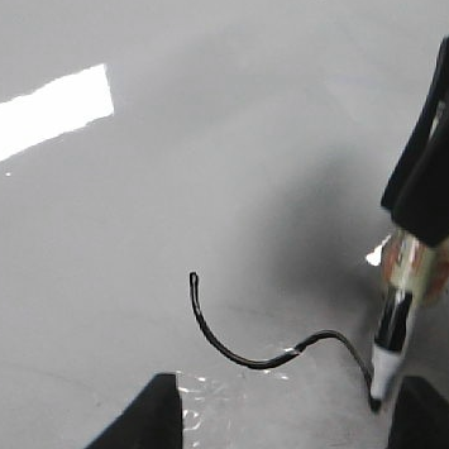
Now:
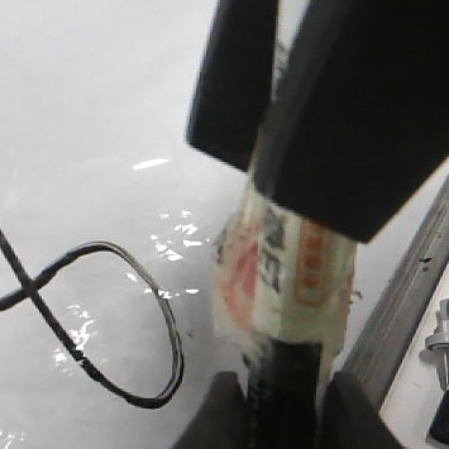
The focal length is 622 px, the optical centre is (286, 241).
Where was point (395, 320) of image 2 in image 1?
out of view
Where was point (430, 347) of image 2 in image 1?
out of view
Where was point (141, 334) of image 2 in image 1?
[353, 402]
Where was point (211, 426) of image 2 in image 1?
on the gripper
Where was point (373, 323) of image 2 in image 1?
out of view
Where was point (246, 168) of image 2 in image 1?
moved
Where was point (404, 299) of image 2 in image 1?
out of view
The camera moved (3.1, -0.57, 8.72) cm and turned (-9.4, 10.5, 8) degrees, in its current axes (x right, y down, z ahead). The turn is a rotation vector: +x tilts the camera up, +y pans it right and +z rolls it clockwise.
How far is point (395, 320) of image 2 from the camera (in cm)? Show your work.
Match in image 1: out of view, so can't triangulate
Depth: about 26.3 cm
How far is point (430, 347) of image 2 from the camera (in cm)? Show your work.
Match in image 1: out of view, so can't triangulate
Depth: about 43.9 cm
